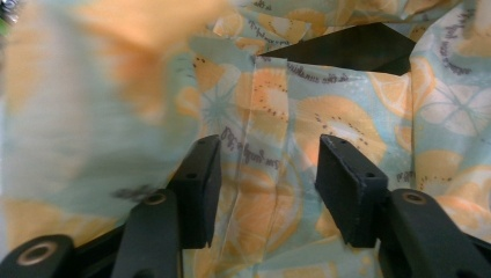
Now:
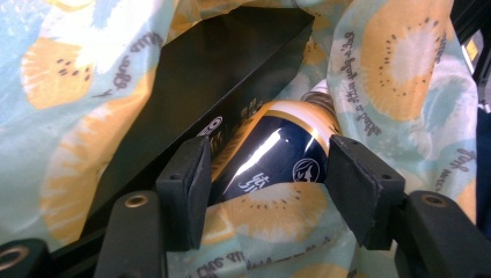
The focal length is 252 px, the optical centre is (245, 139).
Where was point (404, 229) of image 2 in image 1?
on the gripper
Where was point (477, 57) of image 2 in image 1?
out of view
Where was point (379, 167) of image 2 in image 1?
on the gripper
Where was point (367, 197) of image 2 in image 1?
on the gripper
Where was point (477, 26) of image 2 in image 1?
out of view
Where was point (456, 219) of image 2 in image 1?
on the gripper
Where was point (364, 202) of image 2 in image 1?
on the gripper
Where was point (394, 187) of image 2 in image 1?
on the gripper
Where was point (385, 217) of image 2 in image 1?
on the gripper
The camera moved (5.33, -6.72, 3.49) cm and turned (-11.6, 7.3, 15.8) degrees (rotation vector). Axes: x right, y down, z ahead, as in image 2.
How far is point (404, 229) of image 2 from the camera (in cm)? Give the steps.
In image 1: it moves with the camera, so can't triangulate
Depth ~ 6.4 cm
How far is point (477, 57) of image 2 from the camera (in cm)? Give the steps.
In image 1: out of view, so can't triangulate
Depth ~ 106.7 cm
